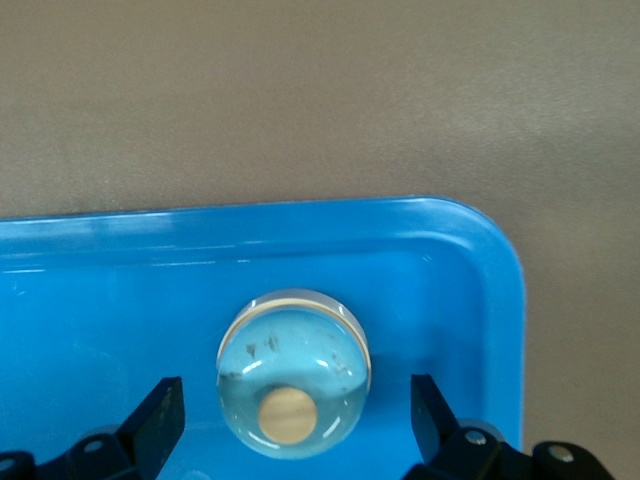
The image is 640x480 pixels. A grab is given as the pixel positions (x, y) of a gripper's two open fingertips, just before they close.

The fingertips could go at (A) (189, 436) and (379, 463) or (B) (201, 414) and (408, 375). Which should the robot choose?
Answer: B

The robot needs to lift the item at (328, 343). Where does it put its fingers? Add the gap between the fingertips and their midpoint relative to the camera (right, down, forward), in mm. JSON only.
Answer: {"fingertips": [[192, 340], [395, 383]], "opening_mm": 84, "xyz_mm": [-12, 49, 156]}

